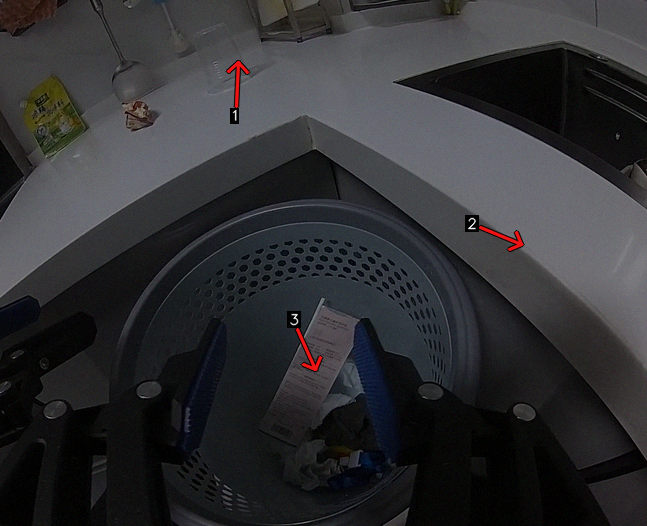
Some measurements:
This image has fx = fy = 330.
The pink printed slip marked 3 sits 14.0 inches from the camera.
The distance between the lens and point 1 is 15.1 inches.
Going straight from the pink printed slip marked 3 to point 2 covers 11.1 inches.
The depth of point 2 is 4.9 inches.
